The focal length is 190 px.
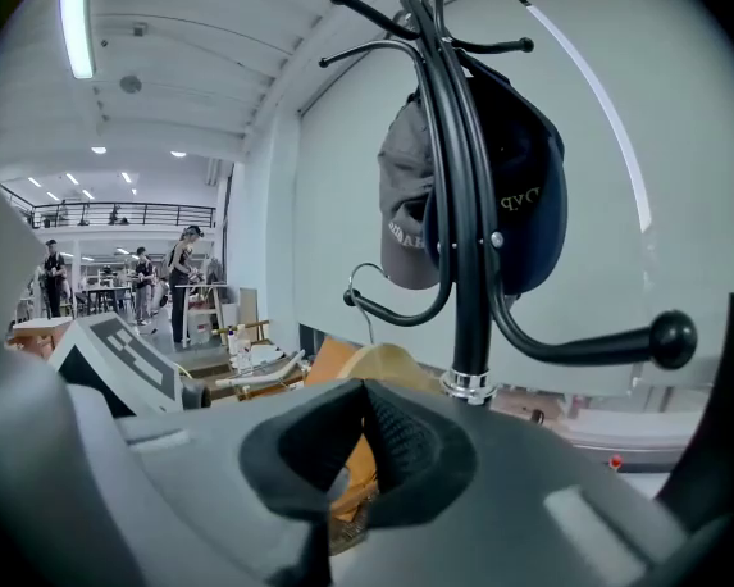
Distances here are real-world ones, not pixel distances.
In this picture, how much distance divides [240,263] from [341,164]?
1668 mm

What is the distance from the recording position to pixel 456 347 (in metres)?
0.159

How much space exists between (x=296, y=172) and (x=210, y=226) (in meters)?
6.193

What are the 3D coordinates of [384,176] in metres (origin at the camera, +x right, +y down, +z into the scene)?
(0.024, -0.151, 0.225)

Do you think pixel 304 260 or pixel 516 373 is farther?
pixel 304 260

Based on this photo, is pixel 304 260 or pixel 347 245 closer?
pixel 347 245

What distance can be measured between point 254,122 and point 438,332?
8.385 feet

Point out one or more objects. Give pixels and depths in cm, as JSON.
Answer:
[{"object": "coat stand", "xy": [461, 212], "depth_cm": 14.5}]

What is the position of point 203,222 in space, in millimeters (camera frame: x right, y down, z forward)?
(-5449, -2312, 5031)

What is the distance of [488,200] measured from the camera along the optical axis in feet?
0.404

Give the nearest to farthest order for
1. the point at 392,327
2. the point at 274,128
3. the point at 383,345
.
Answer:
the point at 383,345
the point at 392,327
the point at 274,128

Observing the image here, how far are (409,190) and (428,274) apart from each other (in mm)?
128

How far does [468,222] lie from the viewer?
14.1 cm

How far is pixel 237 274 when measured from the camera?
6.802 ft

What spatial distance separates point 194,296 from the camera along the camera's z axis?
2.207 meters

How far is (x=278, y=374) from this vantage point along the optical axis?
72.3 centimetres

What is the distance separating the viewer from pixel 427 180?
0.676 feet

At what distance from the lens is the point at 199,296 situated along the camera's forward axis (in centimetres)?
232.4
